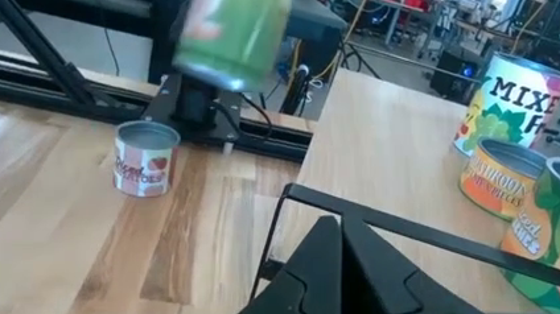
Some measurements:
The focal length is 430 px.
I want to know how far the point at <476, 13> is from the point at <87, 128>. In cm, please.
461.5 cm.
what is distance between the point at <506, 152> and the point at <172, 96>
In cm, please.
47.6 cm.
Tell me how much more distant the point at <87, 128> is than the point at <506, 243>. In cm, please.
32.3 cm.
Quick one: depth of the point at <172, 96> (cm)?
63.3 cm.
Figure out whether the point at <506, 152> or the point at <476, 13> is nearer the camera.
The point at <506, 152>.
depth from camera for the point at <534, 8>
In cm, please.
417.1 cm.
